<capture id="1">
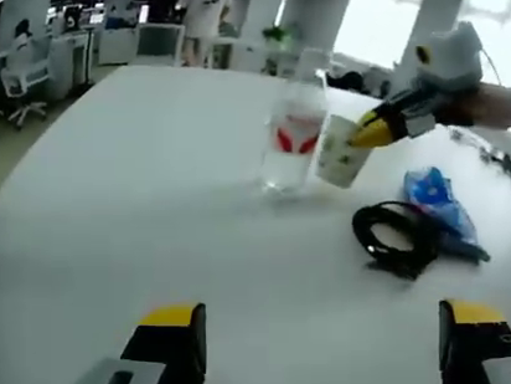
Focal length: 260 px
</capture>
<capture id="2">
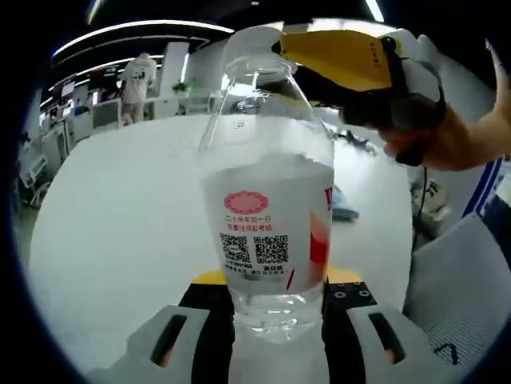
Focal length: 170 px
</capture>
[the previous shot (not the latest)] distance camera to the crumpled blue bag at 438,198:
321 mm
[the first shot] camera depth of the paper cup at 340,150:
300 mm
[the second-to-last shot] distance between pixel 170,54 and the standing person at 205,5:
581 mm
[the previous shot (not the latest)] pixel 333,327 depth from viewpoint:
183 mm
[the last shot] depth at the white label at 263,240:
61 mm
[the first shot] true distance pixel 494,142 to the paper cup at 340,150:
2428 mm
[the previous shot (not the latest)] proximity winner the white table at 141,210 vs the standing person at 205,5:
the white table
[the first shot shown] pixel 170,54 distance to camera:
1987 mm
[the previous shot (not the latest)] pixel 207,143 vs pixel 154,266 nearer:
pixel 154,266
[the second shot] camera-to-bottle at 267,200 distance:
57 mm
